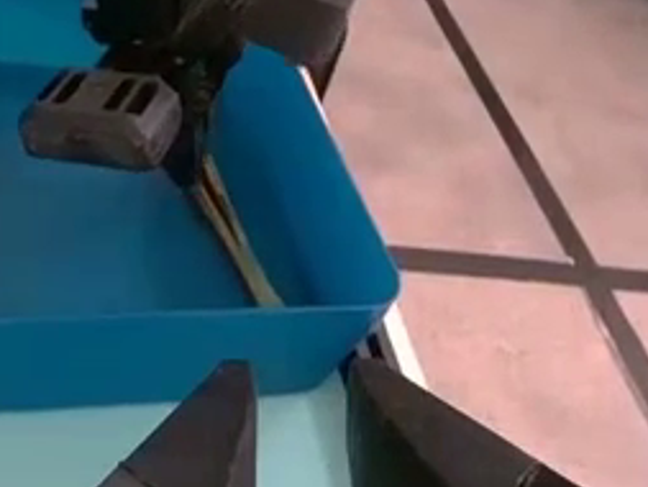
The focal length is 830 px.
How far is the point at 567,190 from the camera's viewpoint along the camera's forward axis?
2.195m

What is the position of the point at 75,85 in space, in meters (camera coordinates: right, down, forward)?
(-0.098, -0.062, 0.319)

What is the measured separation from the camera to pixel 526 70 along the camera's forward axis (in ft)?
8.587

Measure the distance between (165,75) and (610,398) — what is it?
1540 millimetres

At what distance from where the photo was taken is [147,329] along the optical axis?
28.8 centimetres

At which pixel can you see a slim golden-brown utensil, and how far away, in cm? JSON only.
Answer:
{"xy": [239, 242], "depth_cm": 41.3}

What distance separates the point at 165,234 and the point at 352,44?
2.078 meters

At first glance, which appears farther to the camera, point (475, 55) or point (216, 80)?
point (475, 55)

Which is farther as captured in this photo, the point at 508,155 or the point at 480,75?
the point at 480,75

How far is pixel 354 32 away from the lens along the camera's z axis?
2.465 metres

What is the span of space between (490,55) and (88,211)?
2364 mm

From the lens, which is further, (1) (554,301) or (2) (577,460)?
(1) (554,301)

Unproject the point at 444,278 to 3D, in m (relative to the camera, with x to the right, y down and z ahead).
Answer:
(0.248, 0.074, 1.803)

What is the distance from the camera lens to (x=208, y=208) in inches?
16.65

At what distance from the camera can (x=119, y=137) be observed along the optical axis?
29.7cm

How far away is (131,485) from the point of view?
2.73 inches

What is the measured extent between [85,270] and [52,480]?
11.0 centimetres

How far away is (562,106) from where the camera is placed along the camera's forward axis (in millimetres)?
2520
